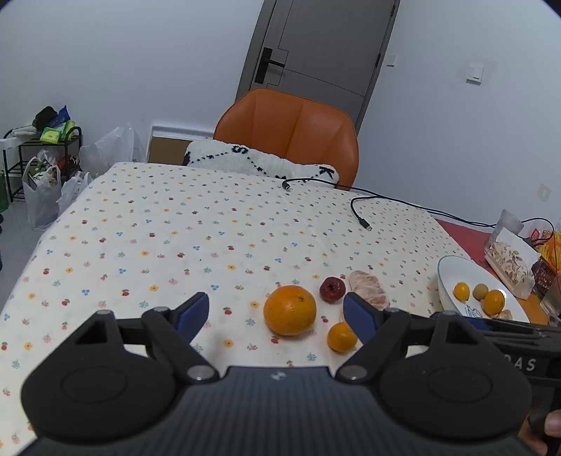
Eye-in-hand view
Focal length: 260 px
**what is distance of point (234, 301) to the camera
[millimetres]**
221

**Please estimate how far point (242, 21) lies from point (409, 282). [millimetres]**
1622

**distance point (234, 301) and point (251, 285)
[millimetres]**
27

**what's the real distance point (366, 351) to point (407, 129)
[millimetres]**
1525

**Tell me the distance from the camera to point (407, 129). [millimetres]**
1268

**From the camera, how far is point (242, 21) (millimetres)?**
1158

**Need depth of point (366, 351) from the camera. [millimetres]**
70

**Quick sanity check: point (251, 285) more than 600 millimeters out from the camera?**
no

